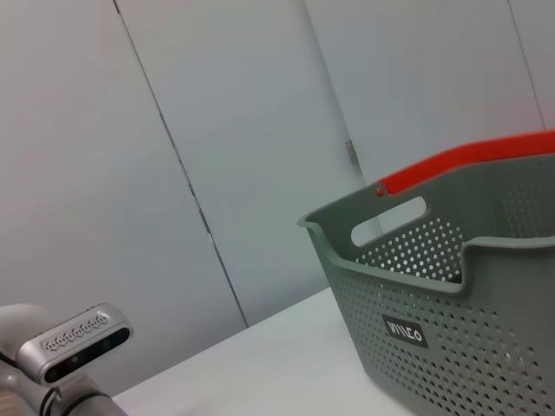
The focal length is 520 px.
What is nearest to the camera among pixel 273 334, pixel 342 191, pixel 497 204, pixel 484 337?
pixel 484 337

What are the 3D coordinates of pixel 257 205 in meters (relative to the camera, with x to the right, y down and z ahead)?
(-0.046, -0.007, 0.968)

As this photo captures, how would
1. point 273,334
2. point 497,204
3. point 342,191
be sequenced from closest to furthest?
point 497,204 → point 273,334 → point 342,191

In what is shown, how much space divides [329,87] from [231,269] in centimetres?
38.1

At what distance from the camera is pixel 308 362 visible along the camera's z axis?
69.5 cm

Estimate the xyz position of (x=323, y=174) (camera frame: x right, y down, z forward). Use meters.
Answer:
(0.075, -0.066, 0.980)

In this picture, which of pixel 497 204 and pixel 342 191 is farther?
pixel 342 191

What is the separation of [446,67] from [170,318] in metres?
0.630

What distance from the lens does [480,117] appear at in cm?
69.5

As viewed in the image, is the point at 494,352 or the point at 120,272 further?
the point at 120,272

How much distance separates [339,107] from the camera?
37.89 inches

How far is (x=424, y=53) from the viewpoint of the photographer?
74.7 centimetres

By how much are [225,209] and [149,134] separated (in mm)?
187

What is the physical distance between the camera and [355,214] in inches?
24.58

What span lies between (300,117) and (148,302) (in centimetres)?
43.5

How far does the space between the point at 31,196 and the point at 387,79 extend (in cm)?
62.0

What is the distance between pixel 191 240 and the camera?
95.4 cm

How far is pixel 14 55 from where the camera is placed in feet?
2.843

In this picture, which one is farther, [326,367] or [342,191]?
[342,191]

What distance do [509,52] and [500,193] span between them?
167 mm

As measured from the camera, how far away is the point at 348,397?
1.909ft

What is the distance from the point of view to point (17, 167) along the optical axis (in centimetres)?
88.6

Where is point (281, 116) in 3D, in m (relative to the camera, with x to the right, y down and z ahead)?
(-0.003, -0.170, 0.955)
